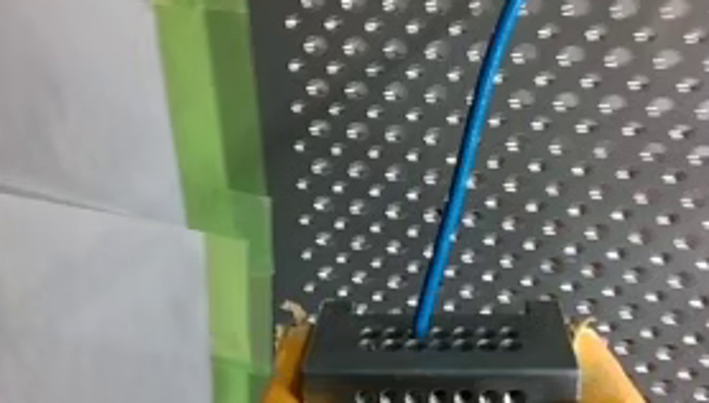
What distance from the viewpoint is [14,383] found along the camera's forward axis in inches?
22.33

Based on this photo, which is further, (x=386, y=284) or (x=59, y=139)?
(x=59, y=139)

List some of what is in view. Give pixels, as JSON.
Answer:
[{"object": "grey holed connector", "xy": [442, 350]}]

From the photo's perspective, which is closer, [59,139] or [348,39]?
[348,39]

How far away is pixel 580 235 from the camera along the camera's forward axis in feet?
1.174

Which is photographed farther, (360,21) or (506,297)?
(506,297)

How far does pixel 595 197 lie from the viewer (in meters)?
0.349

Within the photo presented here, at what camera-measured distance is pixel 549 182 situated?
0.354 metres

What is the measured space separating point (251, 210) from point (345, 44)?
10.7cm

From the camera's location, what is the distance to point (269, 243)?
1.392ft

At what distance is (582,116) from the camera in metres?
0.338

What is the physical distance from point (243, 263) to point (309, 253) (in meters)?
0.041

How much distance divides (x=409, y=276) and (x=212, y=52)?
0.149 meters

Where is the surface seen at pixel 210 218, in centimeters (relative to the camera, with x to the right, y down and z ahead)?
(-7.9, 0.9, 43.2)

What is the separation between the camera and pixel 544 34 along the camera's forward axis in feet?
1.099

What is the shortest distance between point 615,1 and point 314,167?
0.166 m

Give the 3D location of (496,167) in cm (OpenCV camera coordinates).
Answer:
(6.7, -1.7, 36.2)

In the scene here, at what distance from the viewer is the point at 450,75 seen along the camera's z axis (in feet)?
1.164
